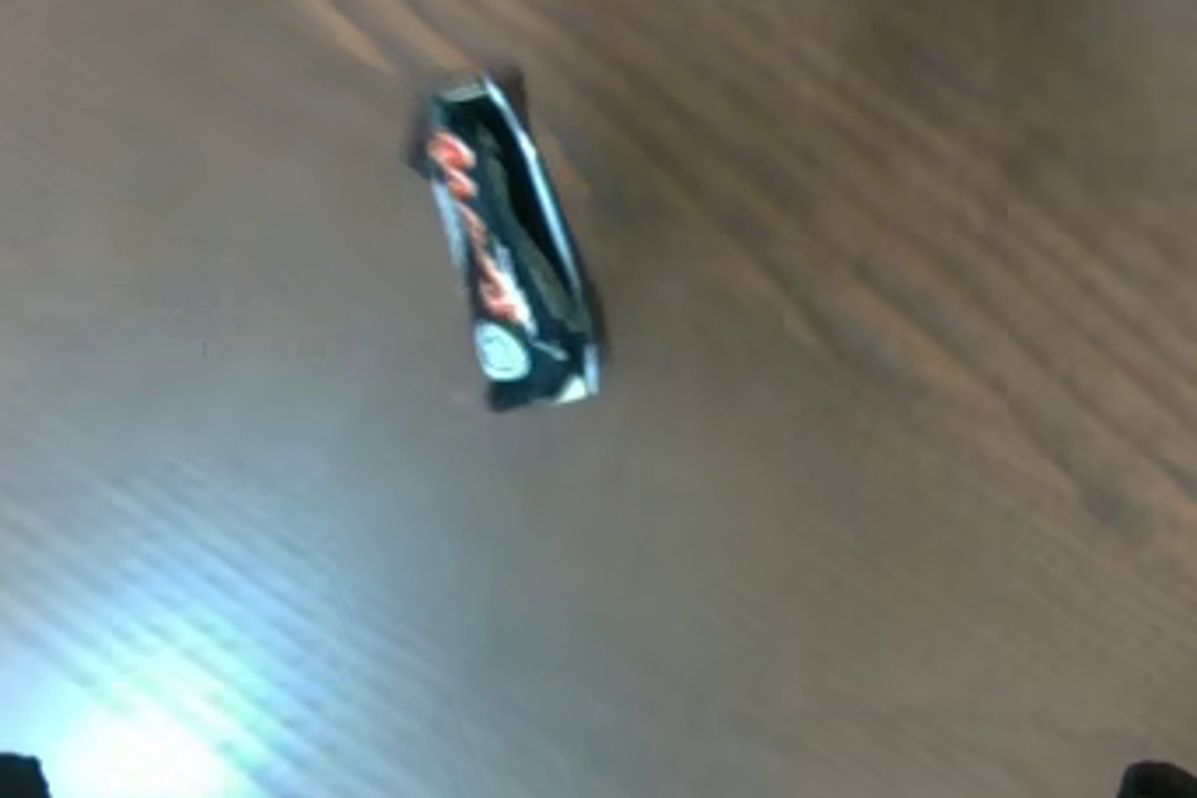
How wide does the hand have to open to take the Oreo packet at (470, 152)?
roughly 3.0 cm
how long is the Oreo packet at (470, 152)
roughly 8.1 cm
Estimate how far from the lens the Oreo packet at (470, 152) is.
roughly 27.0 cm
